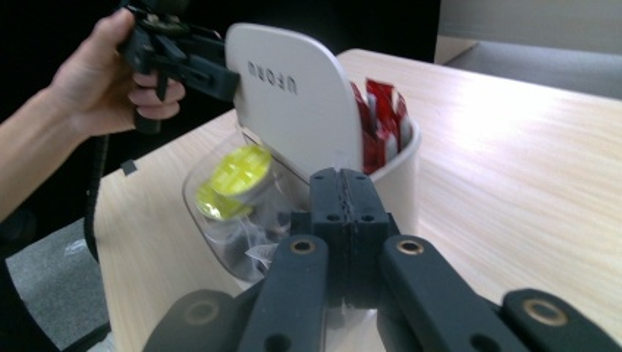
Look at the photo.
Q: In terms of distance from the camera, by what margin does pixel [583, 74] exceed pixel [128, 219]? Roughly is fine. Reply in plain English.
A: Pixel [583, 74] sits 45 inches further back.
Q: Can you estimate how far pixel [496, 28] is from pixel [414, 18]? Roughly is fine. Reply in plain English.
A: I'd say 15 inches.
Q: Is the lid near [294, 100] set back farther from the camera than pixel [454, 280]? If something is missing from the image, reply "null".
A: Yes
